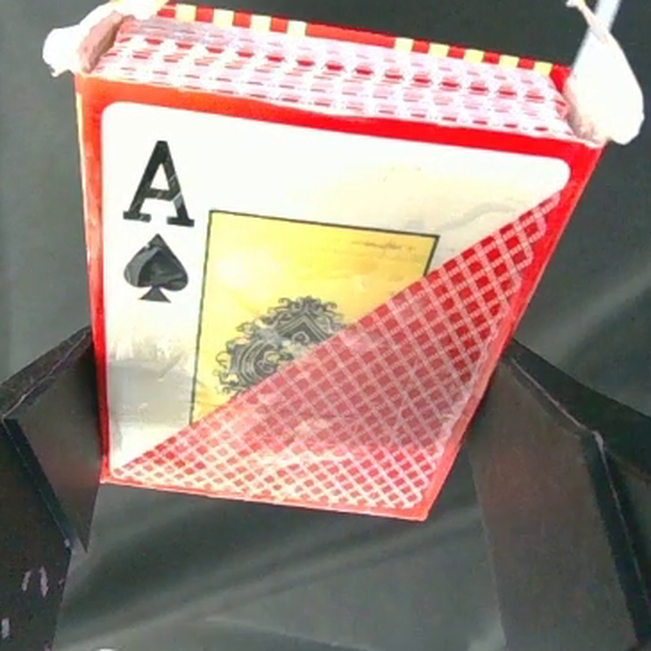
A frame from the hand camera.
Prompt: Check which of the red lattice-backed card and the red card box is farther from the camera.
Response: The red card box, I'd say.

Prompt: how wide the red lattice-backed card is?
Response: Just about 6.1 centimeters.

Prompt: How far off is the red lattice-backed card seen at (x=339, y=170) from the red card box seen at (x=339, y=437)?
Response: They're about 5.0 centimeters apart.

